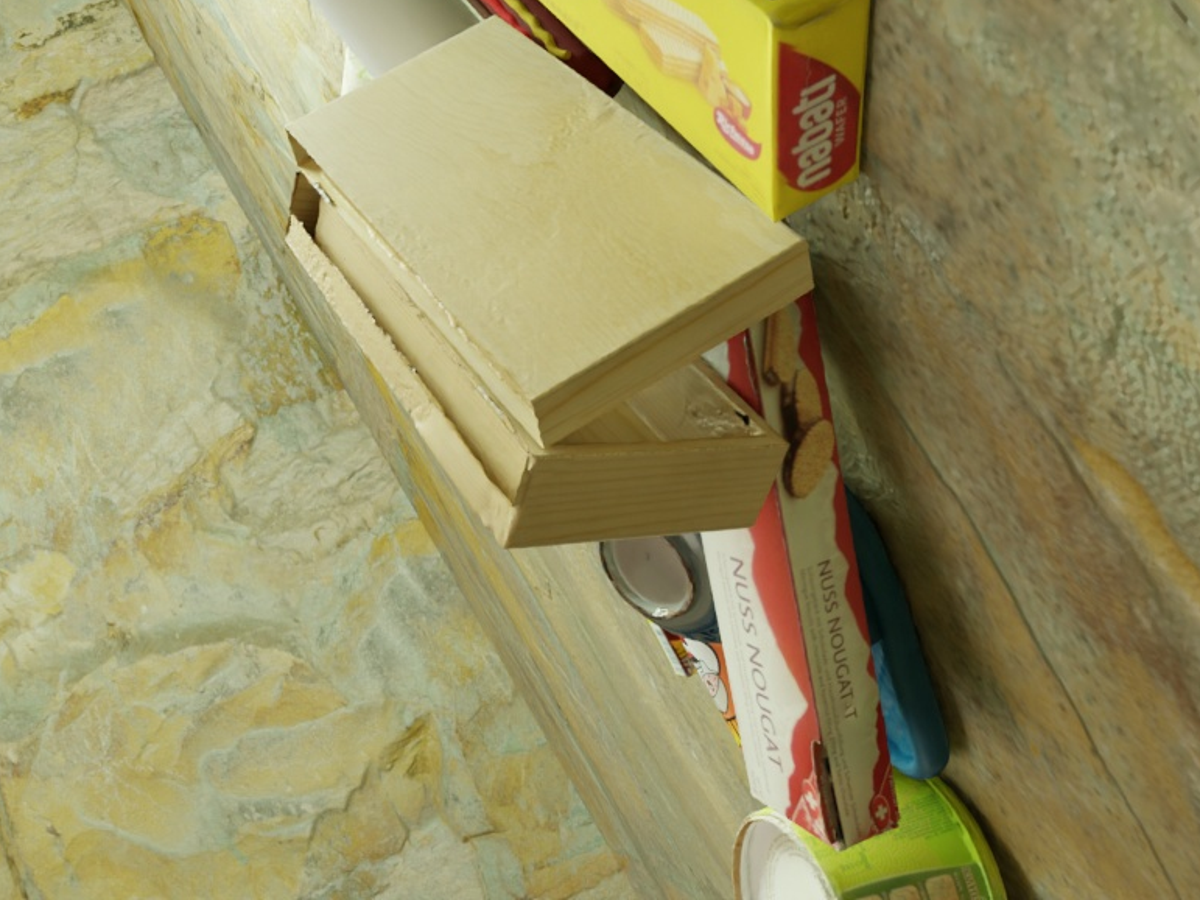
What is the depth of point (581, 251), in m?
0.55
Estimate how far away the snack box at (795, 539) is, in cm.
64.5
